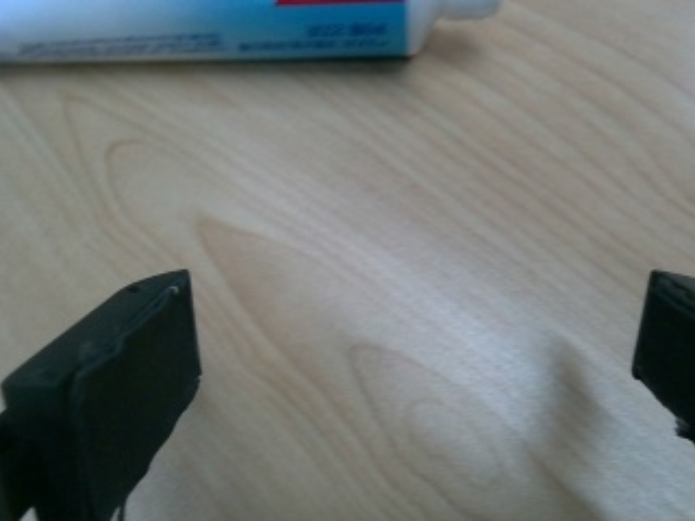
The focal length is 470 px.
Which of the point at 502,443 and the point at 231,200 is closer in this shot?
the point at 502,443

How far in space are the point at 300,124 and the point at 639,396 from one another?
121 millimetres

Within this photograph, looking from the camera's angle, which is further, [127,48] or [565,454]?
[127,48]

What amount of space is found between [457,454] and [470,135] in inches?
3.60

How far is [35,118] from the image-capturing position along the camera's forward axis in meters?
0.158

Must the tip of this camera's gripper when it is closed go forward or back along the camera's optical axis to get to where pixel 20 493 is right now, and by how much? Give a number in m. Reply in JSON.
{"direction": "back", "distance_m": 0.054}

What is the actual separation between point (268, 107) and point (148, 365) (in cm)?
10.3

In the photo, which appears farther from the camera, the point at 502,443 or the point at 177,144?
the point at 177,144

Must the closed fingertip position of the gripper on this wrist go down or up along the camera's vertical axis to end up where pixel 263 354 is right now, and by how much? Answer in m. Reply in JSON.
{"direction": "down", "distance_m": 0.018}

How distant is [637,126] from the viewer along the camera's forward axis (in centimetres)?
14.0

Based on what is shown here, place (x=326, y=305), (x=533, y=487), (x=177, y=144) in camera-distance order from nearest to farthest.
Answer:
(x=533, y=487), (x=326, y=305), (x=177, y=144)

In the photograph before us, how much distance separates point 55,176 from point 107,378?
0.363ft

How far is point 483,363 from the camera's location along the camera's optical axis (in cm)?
11.6

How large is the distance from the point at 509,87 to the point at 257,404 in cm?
12.2

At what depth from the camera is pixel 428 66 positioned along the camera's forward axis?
0.155 metres

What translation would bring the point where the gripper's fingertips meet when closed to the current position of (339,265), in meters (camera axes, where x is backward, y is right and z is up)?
(-0.018, -0.017, 0.005)

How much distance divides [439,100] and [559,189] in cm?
4.7

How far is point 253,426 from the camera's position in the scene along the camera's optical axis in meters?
0.115

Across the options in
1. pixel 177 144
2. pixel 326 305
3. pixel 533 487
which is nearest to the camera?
pixel 533 487

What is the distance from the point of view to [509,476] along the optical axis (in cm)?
10.6

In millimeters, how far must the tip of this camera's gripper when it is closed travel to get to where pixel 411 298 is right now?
13

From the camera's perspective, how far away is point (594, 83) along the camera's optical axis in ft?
0.485

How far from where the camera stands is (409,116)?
0.148m

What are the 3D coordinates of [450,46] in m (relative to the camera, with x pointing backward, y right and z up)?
(-0.158, 0.035, 0.073)

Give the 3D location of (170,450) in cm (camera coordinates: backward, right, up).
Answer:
(-11.4, -4.2, -4.5)

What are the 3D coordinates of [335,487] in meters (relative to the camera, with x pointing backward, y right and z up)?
(-0.108, -0.003, -0.052)

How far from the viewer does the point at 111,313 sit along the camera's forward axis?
0.240 feet
